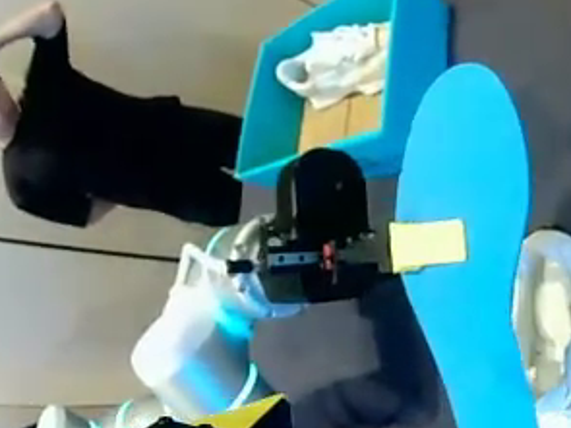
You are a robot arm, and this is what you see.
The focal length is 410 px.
From where the camera sits, does the insole at pixel [471, 266] lie nearer than the spot at pixel [273, 322]?
(A) Yes
(B) No
=> (A)
nearer the camera? the spot at pixel [498, 345] or the spot at pixel [136, 51]
(A) the spot at pixel [498, 345]
(B) the spot at pixel [136, 51]
=> (A)
I want to know how far the spot at pixel [242, 26] is from the insole at pixel [471, 266].
(A) 94.6 cm
(B) 199.9 cm
(C) 892.6 cm
(D) 422.4 cm
=> (B)
How far does the camera sit from the spot at pixel [250, 415]?
(A) 9.4 cm
(B) 26.8 cm
(C) 15.9 cm
(D) 45.2 cm
=> (A)
The spot at pixel [130, 62]: less than 200 cm from camera?
(A) Yes
(B) No
=> (A)
Distance of the spot at pixel [229, 301] from the lens?
(A) 38.0 cm
(B) 20.0 cm
=> (A)
Along the viewing direction, how far away is the spot at pixel [242, 26]?
(A) 24.3 cm
(B) 191.3 cm
(C) 96.2 cm
(D) 48.3 cm
=> (B)
